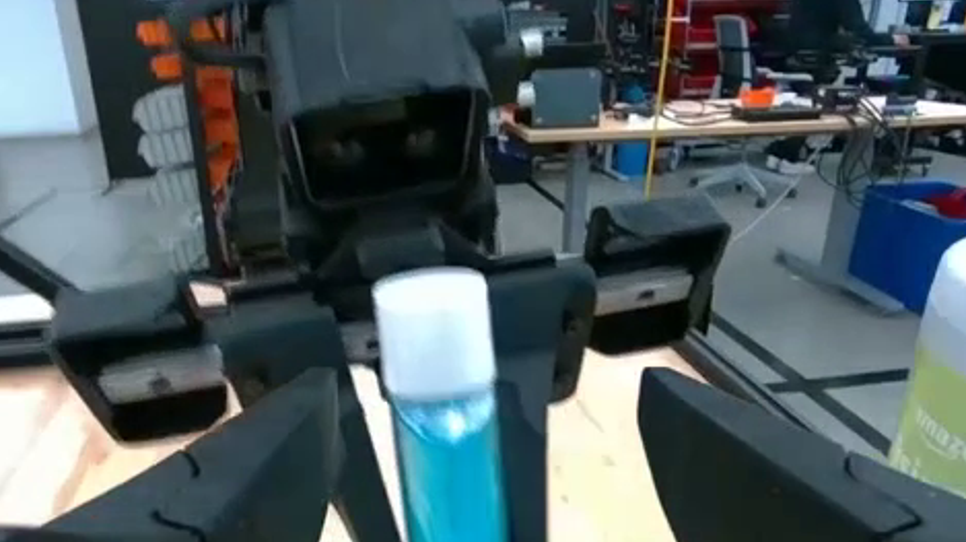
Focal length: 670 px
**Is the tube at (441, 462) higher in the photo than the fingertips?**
no

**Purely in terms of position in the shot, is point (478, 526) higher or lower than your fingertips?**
lower

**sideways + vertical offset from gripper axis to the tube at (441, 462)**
0.7 centimeters to the left / 2.3 centimeters down

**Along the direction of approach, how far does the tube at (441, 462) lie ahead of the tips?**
1.3 centimeters

